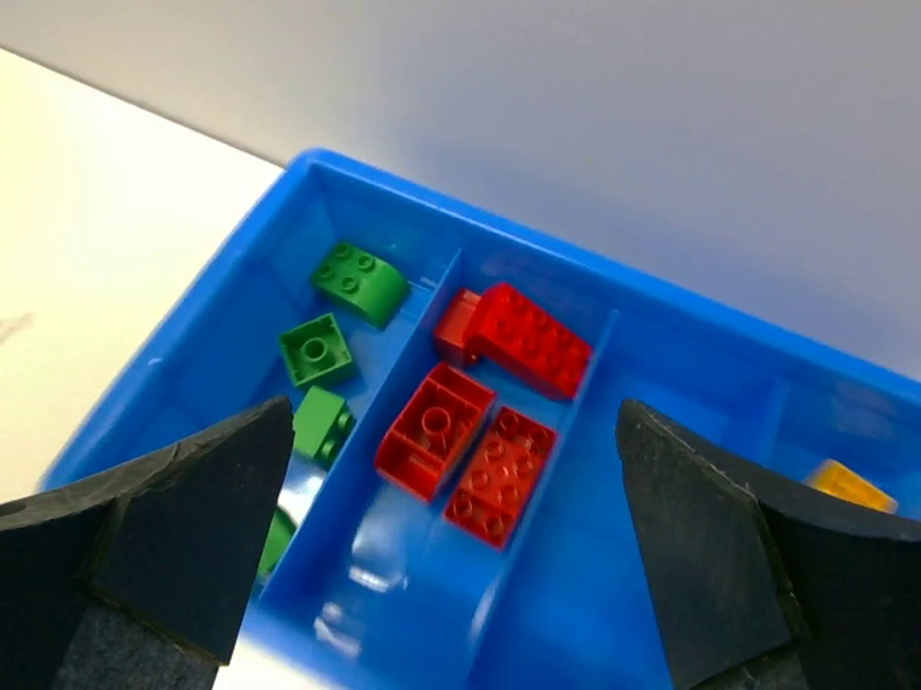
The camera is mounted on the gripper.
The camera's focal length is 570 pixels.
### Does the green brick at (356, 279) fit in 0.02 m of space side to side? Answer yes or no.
No

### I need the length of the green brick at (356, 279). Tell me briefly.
It comes to about 0.051 m.

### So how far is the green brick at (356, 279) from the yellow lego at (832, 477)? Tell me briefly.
0.265 m or so.

